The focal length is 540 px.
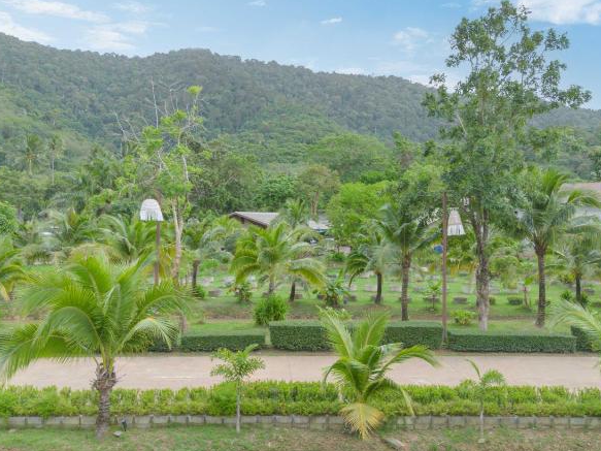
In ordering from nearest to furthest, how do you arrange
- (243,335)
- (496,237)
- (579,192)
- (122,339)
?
1. (122,339)
2. (243,335)
3. (579,192)
4. (496,237)

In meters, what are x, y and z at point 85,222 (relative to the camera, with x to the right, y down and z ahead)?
(-8.11, -0.12, 20.21)

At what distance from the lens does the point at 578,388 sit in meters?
10.3

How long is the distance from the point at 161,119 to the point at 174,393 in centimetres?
727

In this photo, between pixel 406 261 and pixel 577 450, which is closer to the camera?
pixel 577 450

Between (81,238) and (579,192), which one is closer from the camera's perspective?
(579,192)

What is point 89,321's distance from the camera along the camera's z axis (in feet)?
25.2

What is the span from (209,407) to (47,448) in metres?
2.36

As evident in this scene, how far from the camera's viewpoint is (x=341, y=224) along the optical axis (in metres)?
32.9

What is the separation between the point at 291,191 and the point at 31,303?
39027mm

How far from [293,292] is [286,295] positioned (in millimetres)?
1702

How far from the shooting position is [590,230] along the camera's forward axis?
15.9 metres

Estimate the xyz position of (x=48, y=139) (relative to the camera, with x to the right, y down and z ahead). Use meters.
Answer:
(-30.97, -10.53, 66.11)

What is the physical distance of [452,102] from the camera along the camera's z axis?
14781 millimetres

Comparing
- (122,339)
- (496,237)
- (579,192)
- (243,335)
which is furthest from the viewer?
(496,237)

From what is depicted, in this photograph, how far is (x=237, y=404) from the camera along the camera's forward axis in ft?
27.2

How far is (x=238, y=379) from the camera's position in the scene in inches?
328

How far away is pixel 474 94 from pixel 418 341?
22.3ft

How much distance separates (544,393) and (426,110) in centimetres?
858

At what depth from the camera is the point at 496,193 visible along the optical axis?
1380 centimetres

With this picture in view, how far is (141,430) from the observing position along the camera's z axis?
8.30 meters

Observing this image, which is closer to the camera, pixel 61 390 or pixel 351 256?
pixel 61 390

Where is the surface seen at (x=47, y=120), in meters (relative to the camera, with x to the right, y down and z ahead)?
(-36.78, -15.31, 78.21)
